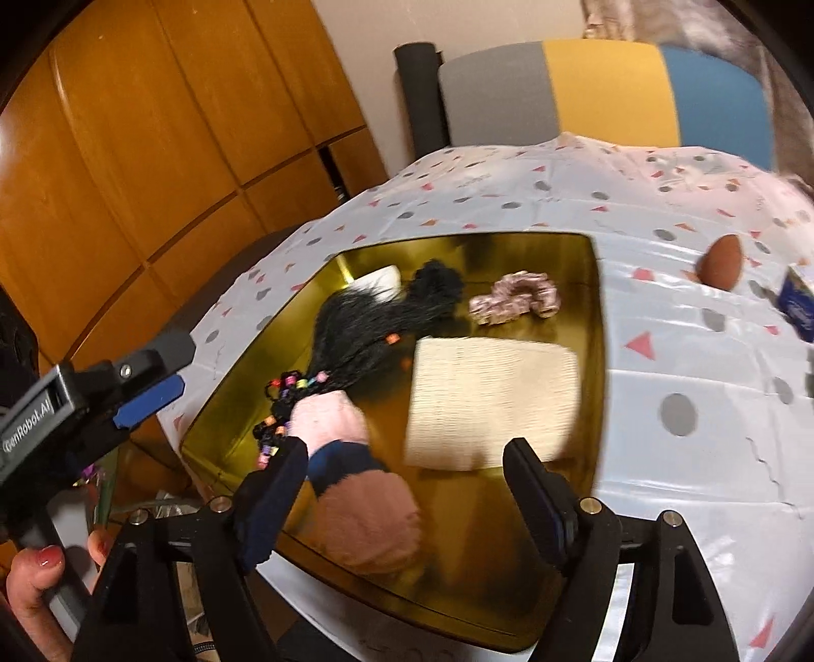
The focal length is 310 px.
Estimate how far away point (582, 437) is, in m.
0.144
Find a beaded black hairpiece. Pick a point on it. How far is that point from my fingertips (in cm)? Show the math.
Where the fingertips would meet: pixel (406, 442), depth ≈ 12.9 cm
Beaded black hairpiece: pixel (357, 329), depth ≈ 23.9 cm
Ahead = object depth - fingertip depth = 23.9 - 12.9 = 11.0 cm
Right of the fingertips ≈ -3.7 cm
Down from the fingertips ≈ -5.7 cm
Total distance = √(ahead² + right² + down²) = √(11.0² + (-3.7)² + (-5.7)²) = 12.9 cm
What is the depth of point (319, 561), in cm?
14.3
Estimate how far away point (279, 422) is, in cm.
21.3
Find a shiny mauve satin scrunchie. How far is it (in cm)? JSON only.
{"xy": [518, 293], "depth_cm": 23.7}
